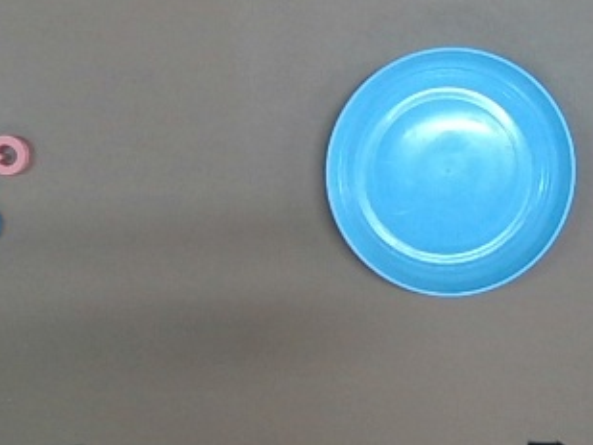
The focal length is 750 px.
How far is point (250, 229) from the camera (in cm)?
62.1
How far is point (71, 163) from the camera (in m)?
0.618
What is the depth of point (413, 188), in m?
0.612
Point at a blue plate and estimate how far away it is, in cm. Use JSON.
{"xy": [451, 165], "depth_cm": 61.1}
